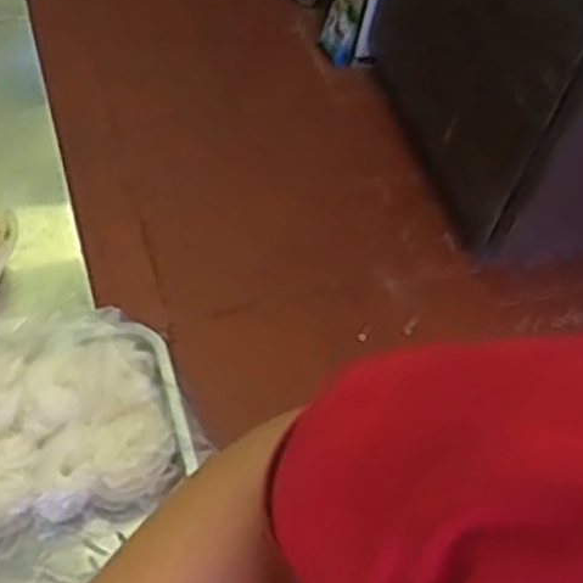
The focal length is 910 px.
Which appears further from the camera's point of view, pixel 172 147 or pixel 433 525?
pixel 172 147

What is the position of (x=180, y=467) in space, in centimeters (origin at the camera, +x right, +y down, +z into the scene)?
(-9.8, 15.5, 81.0)

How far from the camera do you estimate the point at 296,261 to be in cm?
242.6

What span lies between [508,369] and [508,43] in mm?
1544

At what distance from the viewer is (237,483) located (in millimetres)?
477

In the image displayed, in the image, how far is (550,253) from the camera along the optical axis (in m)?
2.149

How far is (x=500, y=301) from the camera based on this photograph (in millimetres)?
2108

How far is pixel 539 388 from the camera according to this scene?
0.283m

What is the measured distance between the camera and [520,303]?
2.076m

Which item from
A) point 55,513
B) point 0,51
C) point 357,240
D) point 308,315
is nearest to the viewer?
point 55,513

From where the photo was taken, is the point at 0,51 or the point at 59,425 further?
the point at 0,51

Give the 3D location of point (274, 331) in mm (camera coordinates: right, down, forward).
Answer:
(-38, 88, 2016)

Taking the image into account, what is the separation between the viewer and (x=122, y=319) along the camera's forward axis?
86.3cm

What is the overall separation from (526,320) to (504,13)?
2.463ft

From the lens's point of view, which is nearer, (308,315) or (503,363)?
(503,363)

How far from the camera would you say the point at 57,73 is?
86.06 inches

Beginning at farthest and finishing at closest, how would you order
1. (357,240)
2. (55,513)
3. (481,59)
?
1. (357,240)
2. (481,59)
3. (55,513)

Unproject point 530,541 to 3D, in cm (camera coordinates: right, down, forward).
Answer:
(6.5, 6.8, 26.0)

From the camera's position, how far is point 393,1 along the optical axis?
66.87 inches

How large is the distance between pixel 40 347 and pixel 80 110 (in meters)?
1.530

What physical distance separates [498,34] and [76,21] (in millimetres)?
1041

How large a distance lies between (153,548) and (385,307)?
5.031ft

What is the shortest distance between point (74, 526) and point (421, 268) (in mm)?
1355
